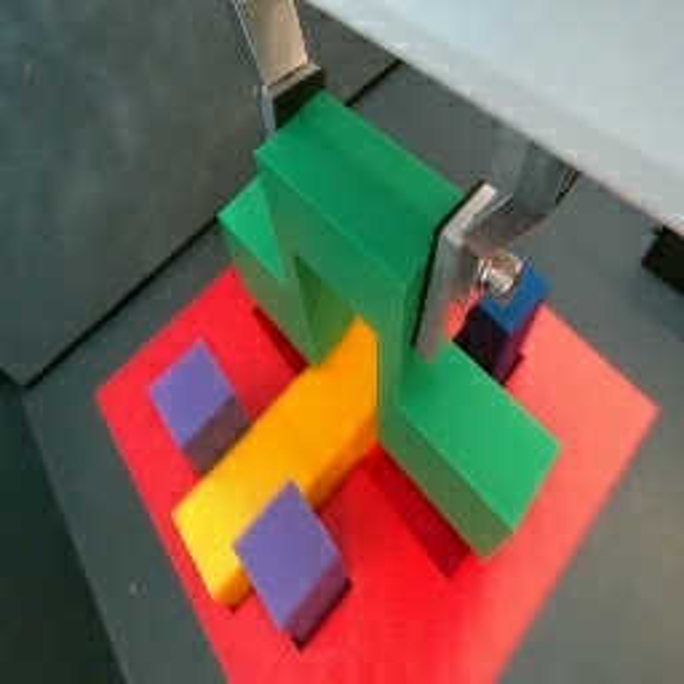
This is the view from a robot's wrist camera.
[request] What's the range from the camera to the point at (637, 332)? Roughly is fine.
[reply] approximately 0.30 m
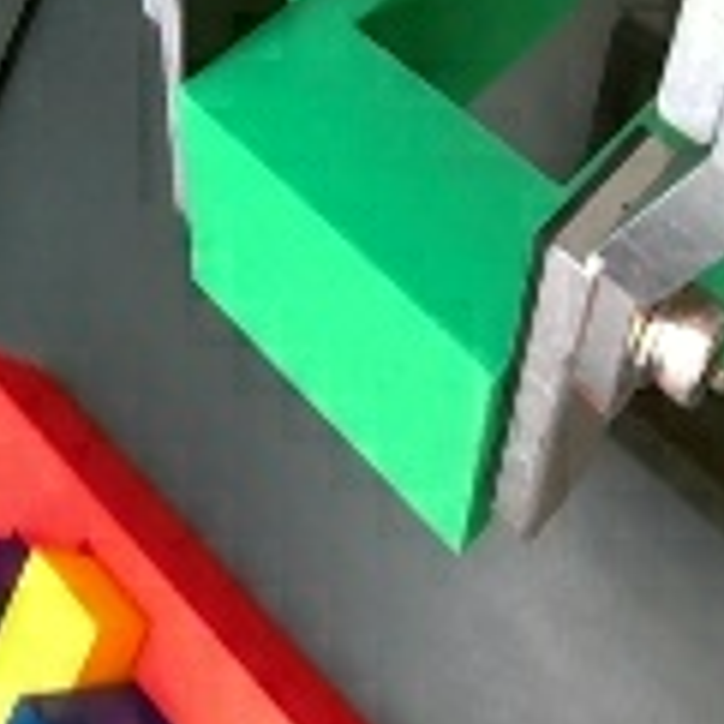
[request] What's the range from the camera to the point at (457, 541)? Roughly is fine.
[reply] approximately 0.15 m
